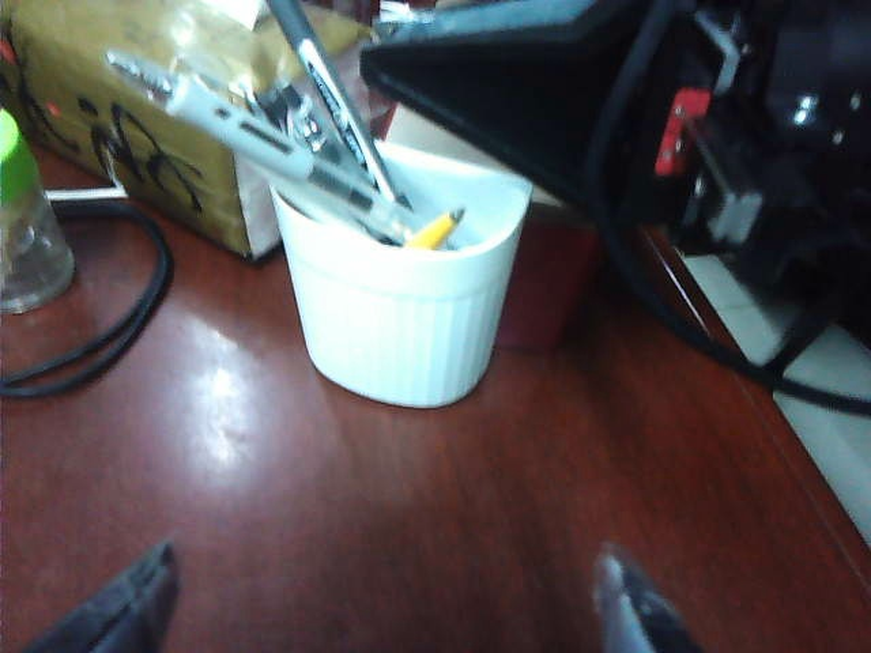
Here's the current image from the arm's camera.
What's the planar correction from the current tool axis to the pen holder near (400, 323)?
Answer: Shift 0.3 inches to the left and 1.0 inches down.
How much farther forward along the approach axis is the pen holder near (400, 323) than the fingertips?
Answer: 5.0 inches from the fingertips.
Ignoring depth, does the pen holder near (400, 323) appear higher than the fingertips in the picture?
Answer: Yes.
